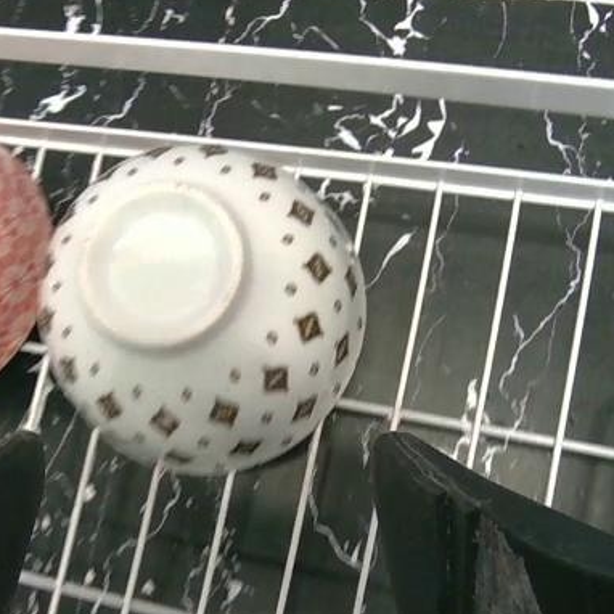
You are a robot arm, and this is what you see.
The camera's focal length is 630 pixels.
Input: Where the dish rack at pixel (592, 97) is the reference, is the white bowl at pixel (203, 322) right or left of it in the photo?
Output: left
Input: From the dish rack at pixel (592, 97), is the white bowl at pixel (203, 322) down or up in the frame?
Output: down
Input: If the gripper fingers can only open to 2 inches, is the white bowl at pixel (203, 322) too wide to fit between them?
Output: yep
